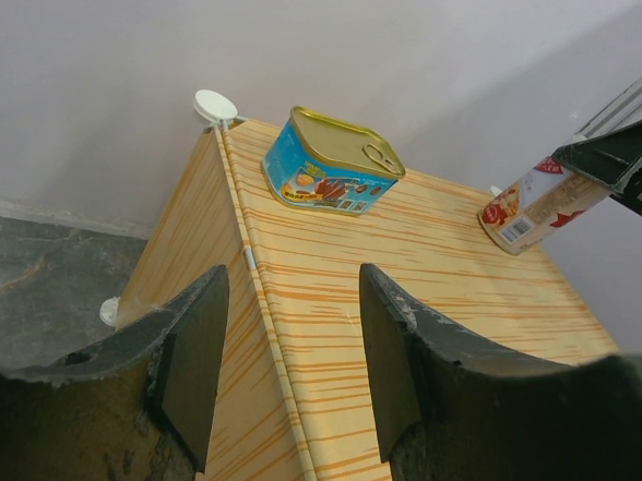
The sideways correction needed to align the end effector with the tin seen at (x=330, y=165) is 24 millimetres right.
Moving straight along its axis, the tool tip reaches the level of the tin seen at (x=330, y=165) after 124 millimetres.
